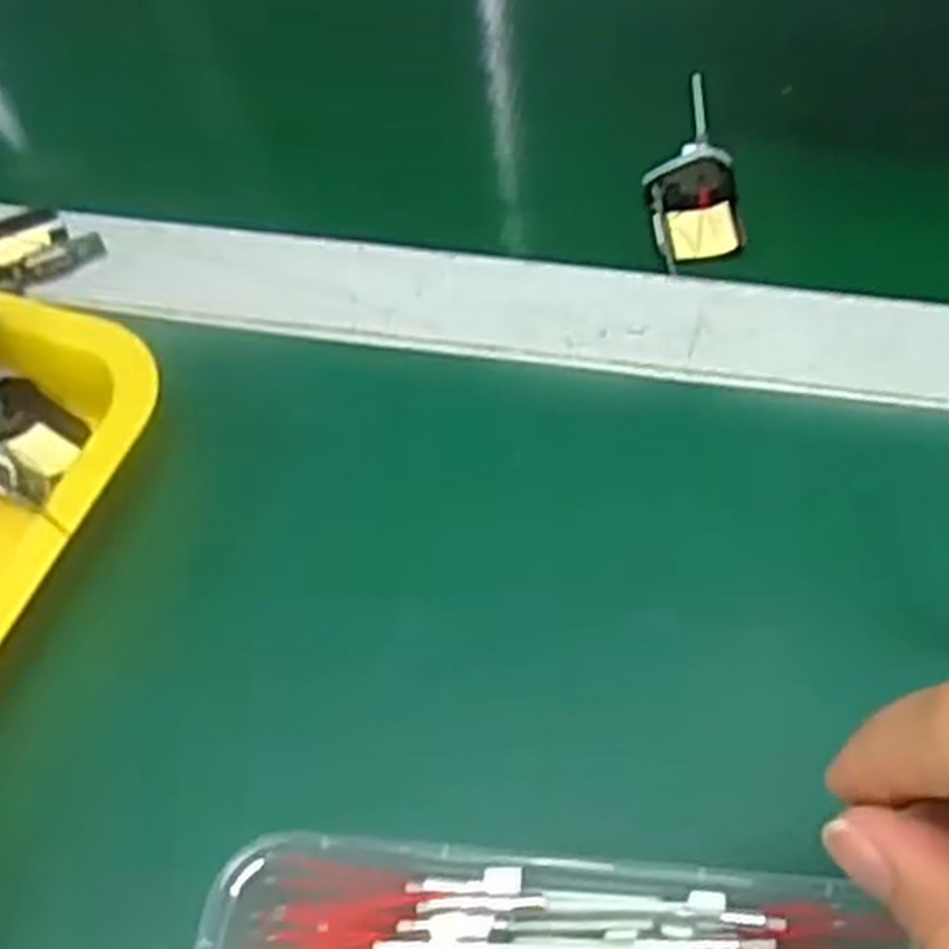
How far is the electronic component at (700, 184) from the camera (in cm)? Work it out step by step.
Opposite edges: (692, 74), (731, 256)
Real size ~ 7.7 cm
Size in pixels = sqrt((731 - 692)**2 + (256 - 74)**2) = 186 px
Focal length ~ 1160 px
Distance = focal length * real size / size in pixels = 1160 * 7.7 / 186 = 48.0 cm
